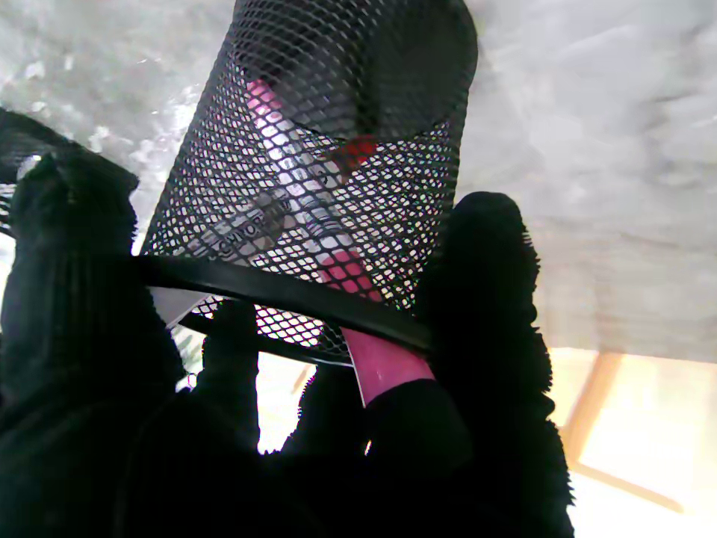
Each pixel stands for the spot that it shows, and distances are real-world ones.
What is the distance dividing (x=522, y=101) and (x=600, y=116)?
0.025 metres

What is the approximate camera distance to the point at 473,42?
0.404ft

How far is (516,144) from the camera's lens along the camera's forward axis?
6.45 inches

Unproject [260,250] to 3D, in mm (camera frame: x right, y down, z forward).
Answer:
(-21, -4, 87)

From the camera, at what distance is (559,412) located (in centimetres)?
37.2

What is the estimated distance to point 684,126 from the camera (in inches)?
5.36

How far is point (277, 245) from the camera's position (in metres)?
0.088

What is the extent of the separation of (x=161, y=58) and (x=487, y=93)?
0.136 meters

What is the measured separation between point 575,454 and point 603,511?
43mm

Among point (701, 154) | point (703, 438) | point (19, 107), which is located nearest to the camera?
point (701, 154)

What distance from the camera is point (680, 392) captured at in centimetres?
33.1

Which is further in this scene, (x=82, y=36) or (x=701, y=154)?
(x=82, y=36)

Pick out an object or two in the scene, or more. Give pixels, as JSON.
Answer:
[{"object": "cup", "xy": [334, 164]}]

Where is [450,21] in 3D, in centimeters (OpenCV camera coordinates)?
(2.5, -6.8, 11.5)

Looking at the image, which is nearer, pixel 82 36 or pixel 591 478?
pixel 82 36

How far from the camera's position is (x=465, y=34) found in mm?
119

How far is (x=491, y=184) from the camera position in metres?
0.193

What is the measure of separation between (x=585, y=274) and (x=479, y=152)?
0.404 ft
